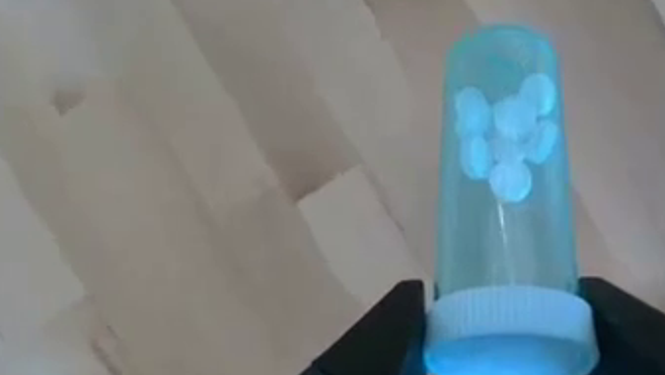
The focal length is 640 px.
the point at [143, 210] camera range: 38.9 cm.
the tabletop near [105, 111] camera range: 38.9 cm.
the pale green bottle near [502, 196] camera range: 9.4 cm.
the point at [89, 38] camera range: 38.7 cm.
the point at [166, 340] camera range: 39.4 cm.
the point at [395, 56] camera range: 34.2 cm.
